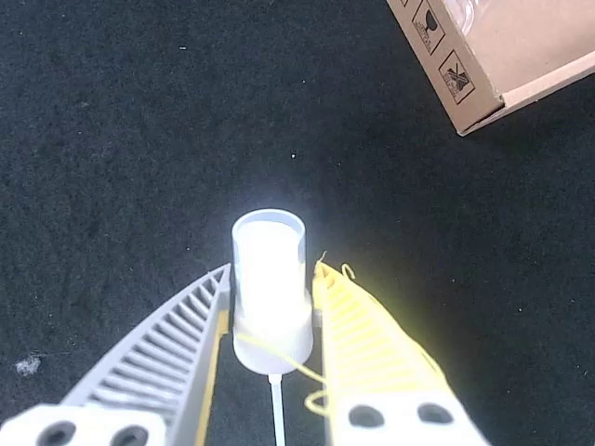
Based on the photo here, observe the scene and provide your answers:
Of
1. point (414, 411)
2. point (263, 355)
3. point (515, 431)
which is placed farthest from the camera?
point (515, 431)

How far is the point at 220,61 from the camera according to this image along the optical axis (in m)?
0.25

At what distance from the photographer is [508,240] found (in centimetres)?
23.6

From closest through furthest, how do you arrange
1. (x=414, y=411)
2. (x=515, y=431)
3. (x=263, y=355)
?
(x=414, y=411)
(x=263, y=355)
(x=515, y=431)

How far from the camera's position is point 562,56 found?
0.799 ft

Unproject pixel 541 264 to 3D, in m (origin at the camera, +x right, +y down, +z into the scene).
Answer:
(0.141, 0.026, 0.234)

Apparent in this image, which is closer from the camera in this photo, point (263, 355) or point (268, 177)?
point (263, 355)

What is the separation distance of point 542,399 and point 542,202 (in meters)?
0.11

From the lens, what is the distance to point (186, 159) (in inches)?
9.76

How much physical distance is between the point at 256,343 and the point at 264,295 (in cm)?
1.6

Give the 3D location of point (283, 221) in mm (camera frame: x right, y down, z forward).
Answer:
(-1, 1, 123)

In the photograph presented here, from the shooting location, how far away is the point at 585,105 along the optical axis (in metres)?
0.24

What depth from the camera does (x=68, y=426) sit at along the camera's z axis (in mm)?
70

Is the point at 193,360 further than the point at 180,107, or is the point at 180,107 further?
the point at 180,107

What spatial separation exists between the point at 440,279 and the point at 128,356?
0.19 metres

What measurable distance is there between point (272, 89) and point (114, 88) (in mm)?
94

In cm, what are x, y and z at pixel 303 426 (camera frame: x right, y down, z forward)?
(1.0, 11.4, 23.2)

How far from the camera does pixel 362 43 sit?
0.824ft

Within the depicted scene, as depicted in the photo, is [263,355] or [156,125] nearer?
[263,355]

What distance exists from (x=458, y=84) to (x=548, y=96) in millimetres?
70

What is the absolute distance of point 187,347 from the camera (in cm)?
9.4

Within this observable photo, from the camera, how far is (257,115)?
24.9 cm

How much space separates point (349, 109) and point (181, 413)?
20.6 cm
